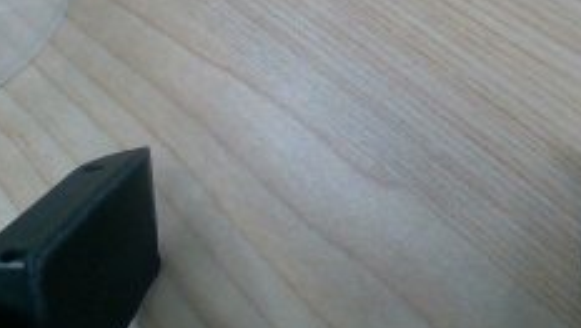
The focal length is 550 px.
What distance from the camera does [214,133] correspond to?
0.12m

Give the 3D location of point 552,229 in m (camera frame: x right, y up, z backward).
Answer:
(0.050, -0.012, -0.102)

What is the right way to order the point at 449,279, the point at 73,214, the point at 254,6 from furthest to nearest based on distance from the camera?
1. the point at 254,6
2. the point at 449,279
3. the point at 73,214

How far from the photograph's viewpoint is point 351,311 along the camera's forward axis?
0.10 metres

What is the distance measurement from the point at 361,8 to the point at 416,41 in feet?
0.05

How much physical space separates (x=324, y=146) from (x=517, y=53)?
0.05 meters

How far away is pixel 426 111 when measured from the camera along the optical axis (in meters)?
0.12

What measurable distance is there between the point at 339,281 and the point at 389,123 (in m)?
0.04

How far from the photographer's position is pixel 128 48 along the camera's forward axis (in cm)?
12.6

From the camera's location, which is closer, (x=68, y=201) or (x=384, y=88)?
(x=68, y=201)

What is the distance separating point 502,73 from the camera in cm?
11.8

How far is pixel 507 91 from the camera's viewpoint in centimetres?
11.6

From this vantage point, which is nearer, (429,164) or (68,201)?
(68,201)

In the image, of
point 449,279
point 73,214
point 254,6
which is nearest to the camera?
point 73,214

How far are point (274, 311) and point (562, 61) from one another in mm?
84

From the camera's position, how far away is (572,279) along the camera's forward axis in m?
0.10

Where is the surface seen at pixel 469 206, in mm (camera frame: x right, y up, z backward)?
(35, -8, -105)

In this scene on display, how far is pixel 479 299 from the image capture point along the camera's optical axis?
0.10 metres

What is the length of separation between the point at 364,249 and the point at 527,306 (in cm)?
3.1

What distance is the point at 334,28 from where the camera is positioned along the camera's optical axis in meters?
0.13

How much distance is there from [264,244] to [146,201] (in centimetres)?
2.6

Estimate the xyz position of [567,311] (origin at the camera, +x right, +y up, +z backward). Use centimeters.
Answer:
(4.9, -2.6, -9.5)

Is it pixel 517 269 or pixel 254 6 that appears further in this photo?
pixel 254 6
